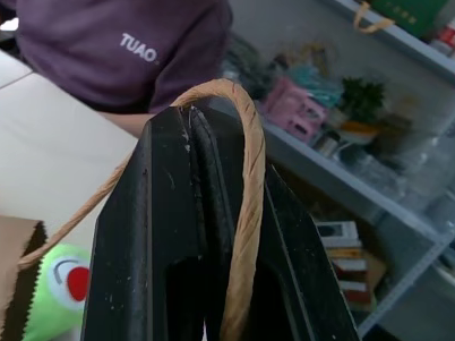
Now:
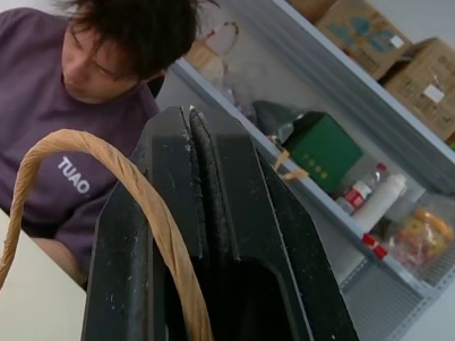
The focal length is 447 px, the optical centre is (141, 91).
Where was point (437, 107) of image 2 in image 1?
out of view
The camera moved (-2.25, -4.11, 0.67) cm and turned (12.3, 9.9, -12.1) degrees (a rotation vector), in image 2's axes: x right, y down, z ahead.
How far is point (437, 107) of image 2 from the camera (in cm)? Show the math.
In image 1: out of view, so can't triangulate
Depth by eye ~ 143.3 cm
